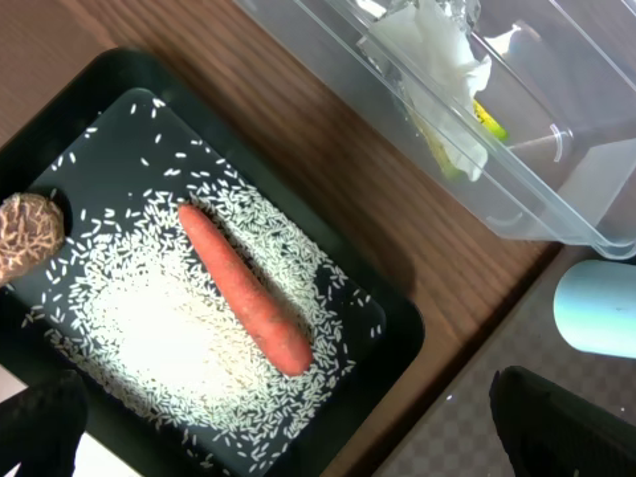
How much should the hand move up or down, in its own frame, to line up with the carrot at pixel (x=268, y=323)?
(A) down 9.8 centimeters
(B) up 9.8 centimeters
(A) down 9.8 centimeters
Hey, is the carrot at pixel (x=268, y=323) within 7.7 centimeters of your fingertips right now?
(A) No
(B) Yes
(A) No
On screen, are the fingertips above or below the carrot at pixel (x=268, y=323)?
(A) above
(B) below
(B) below
